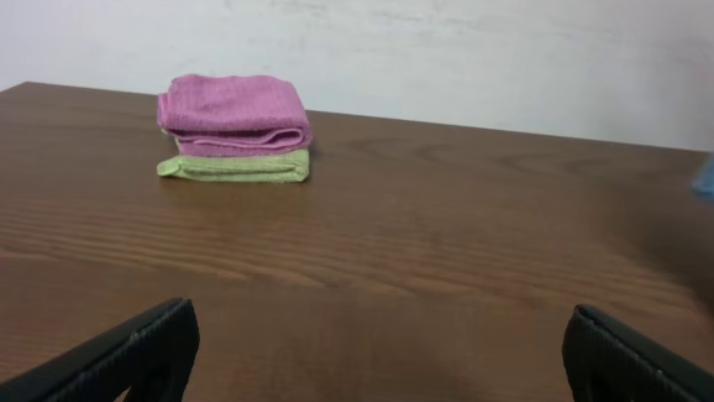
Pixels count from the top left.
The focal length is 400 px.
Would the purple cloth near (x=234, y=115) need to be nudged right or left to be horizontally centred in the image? Right.
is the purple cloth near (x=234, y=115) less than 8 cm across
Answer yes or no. No.
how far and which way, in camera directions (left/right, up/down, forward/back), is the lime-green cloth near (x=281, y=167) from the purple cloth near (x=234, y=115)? 4.9 cm right, 5.6 cm down, 0.8 cm forward.
